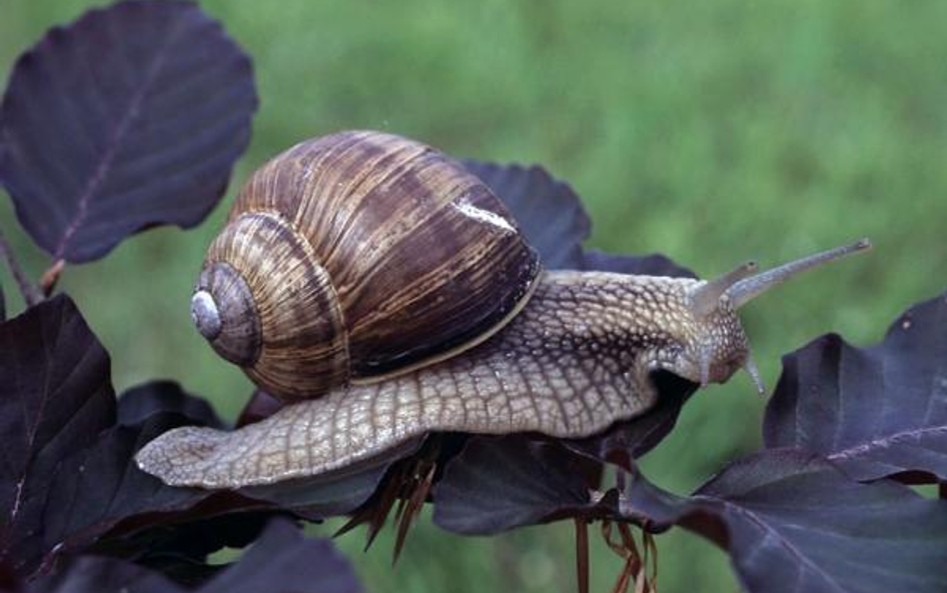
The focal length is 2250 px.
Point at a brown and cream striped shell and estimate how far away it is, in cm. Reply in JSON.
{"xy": [360, 264], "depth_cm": 26.4}
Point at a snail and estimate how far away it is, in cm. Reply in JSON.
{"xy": [427, 317], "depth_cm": 26.5}
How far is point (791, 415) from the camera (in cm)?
23.8
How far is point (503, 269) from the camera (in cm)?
26.8
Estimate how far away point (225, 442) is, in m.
0.265
